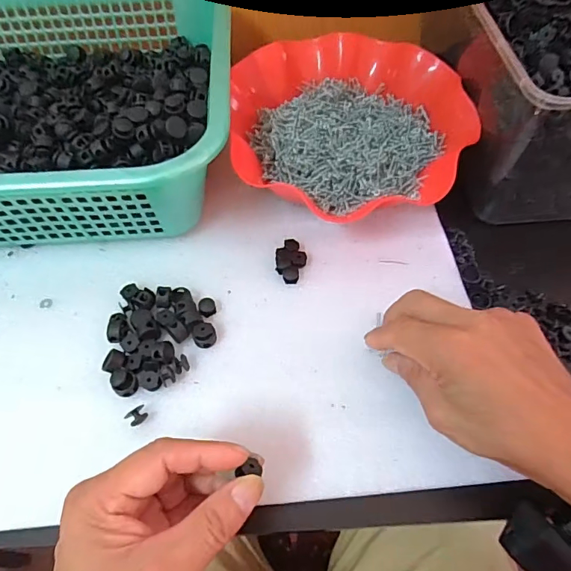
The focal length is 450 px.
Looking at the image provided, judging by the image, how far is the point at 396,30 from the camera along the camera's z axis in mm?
526

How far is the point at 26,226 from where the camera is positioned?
0.364m

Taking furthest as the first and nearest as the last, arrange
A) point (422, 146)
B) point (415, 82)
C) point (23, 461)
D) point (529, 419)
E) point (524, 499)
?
point (415, 82)
point (422, 146)
point (23, 461)
point (524, 499)
point (529, 419)

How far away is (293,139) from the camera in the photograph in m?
0.402

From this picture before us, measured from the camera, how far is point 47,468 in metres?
0.306

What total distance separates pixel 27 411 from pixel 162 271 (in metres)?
0.142

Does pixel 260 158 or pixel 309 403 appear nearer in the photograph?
pixel 309 403

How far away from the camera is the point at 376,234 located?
15.67 inches

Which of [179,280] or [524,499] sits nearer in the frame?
[524,499]

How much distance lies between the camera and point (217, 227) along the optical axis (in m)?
0.409

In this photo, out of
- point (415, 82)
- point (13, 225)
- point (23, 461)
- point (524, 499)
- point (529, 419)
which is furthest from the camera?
point (415, 82)

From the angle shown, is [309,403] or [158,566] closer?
[158,566]

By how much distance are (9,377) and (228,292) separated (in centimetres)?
17.3

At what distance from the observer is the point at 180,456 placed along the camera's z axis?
22.8cm

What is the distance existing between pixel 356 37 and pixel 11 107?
1.122ft

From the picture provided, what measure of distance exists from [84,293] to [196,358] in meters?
0.114

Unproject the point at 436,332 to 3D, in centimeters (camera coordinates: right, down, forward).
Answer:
(8.6, 2.7, 25.7)

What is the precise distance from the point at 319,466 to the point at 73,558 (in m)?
0.152

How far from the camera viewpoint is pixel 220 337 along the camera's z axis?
0.350m

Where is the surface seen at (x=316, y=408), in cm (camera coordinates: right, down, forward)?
(2.2, 8.7, 31.9)

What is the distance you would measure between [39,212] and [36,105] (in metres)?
0.146

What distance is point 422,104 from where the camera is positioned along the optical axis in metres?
0.439

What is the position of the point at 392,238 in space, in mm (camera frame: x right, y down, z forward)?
(94, -41, 396)
